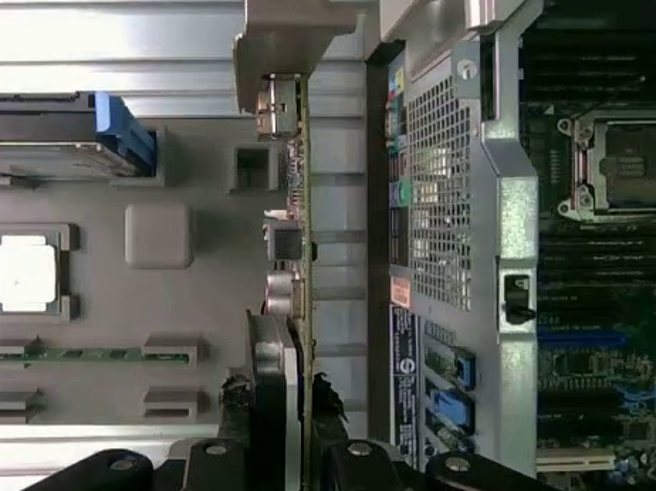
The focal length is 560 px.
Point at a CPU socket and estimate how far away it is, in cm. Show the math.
Location: (632, 168)
Edge pixels: (631, 111), (631, 222)
Apparent span = 222 - 111 = 111 px
Physical span ~ 7.4 cm
Distance from the camera = focal length * physical span / apparent span = 560 * 7.4 / 111 = 37.3 cm
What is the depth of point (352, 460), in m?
0.10
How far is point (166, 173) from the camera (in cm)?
34.7
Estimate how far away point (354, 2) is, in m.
0.38
